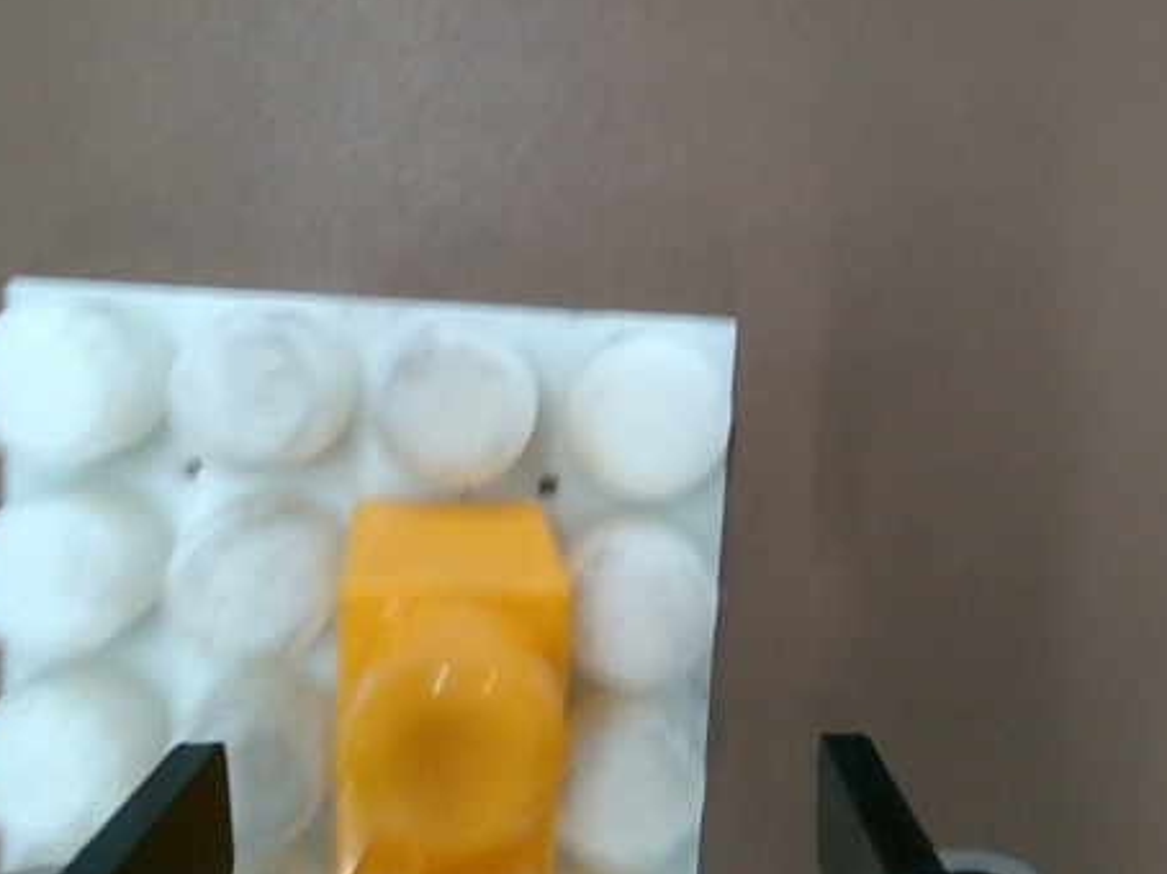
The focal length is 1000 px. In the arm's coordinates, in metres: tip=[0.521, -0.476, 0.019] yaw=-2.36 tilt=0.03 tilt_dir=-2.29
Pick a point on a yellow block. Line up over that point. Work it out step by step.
Yellow block: pixel (443, 731)
Spot straight below the gripper: (528, 757)
Offset right in the image ≈ -0.008 m
Offset up in the image ≈ 0.025 m
Image right, in the arm's axes = (cos(yaw), sin(yaw)) = (cos(-2.36), sin(-2.36)) = (-0.710, -0.704)
Image up, in the arm's axes = (-sin(yaw), cos(yaw)) = (0.704, -0.710)
Move = offset right × image right + offset up × image up = -0.008 × (-0.710, -0.704) + 0.025 × (0.704, -0.710) = (0.023, -0.012) m
Goal = tip + move = (0.521, -0.476) + (0.023, -0.012) = (0.544, -0.488) m
Length of the move = √(0.023² + (-0.012)²) = 0.026 m
Lined up already (within 0.02 m)? 0.026 ≥ 0.02, so no
